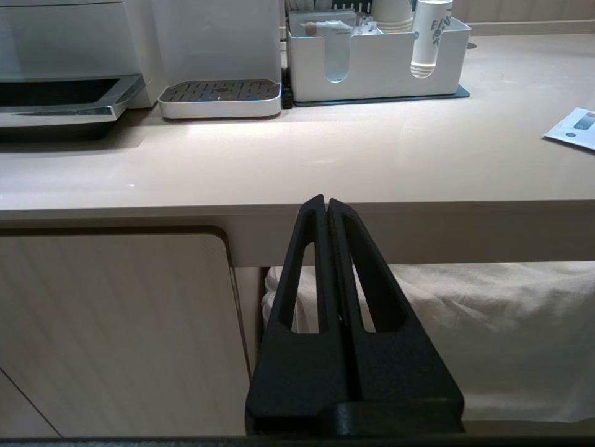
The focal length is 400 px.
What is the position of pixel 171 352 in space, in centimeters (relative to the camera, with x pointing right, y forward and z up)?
(-19.2, 61.3, -19.8)

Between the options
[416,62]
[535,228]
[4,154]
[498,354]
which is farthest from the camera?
[498,354]

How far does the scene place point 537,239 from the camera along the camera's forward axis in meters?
0.481

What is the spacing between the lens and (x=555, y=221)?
1.521 feet

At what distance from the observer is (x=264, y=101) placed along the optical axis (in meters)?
0.612

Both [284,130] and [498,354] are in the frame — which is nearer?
[284,130]

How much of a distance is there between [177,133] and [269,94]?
153 mm

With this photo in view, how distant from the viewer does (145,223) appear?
464 mm

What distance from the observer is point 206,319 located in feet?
1.835

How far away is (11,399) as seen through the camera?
71.4 cm

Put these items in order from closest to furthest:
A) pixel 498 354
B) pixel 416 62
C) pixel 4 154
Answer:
pixel 4 154 < pixel 416 62 < pixel 498 354

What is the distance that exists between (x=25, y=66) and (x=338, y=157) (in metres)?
0.490

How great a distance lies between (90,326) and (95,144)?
10.14 inches

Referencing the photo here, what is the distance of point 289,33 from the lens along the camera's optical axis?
0.615 m

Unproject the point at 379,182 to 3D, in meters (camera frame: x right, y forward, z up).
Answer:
(0.095, 0.479, 0.047)

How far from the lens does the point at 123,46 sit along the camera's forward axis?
0.596m

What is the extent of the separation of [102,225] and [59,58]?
0.308 meters

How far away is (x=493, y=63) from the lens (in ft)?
2.697

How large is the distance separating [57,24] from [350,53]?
42.3cm

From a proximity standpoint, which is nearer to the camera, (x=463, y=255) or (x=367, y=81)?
(x=463, y=255)

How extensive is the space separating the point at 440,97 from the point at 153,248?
1.696 feet

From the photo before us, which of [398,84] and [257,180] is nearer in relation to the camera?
[257,180]

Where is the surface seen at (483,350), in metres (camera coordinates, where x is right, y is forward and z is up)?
(0.352, 0.768, -0.241)
